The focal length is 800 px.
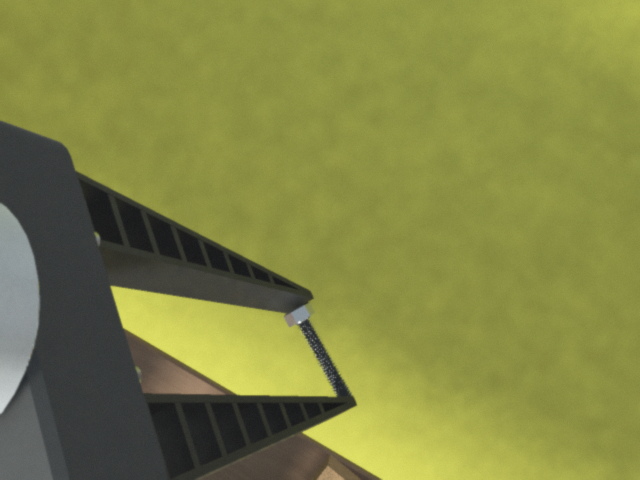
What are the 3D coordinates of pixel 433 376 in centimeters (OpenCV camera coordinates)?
(20.9, 25.1, 148.2)

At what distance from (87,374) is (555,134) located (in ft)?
4.90

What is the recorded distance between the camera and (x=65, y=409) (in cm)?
14.7

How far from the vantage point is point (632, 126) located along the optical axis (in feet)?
5.06

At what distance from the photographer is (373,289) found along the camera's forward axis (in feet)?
4.96

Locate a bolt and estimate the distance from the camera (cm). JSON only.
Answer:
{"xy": [318, 348], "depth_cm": 28.4}

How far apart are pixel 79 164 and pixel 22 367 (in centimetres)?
149.9

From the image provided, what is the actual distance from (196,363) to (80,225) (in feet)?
4.45

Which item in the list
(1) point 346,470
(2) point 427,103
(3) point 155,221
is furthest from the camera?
(2) point 427,103

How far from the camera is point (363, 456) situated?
4.805ft

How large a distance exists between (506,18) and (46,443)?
157.5 cm

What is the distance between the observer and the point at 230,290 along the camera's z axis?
25.2 centimetres

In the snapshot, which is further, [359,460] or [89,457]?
[359,460]

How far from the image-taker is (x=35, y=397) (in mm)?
145

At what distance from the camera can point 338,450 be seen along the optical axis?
1.47 meters

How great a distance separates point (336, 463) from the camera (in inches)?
23.97

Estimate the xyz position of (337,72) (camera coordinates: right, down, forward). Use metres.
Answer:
(0.034, -0.329, 1.581)

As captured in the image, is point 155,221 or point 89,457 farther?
point 155,221
